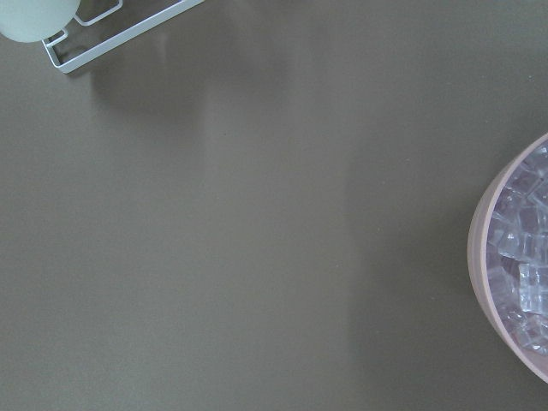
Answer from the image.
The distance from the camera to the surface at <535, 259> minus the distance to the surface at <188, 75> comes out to -7.7 cm.
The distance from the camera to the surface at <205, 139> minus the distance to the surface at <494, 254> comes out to 8.1 cm.
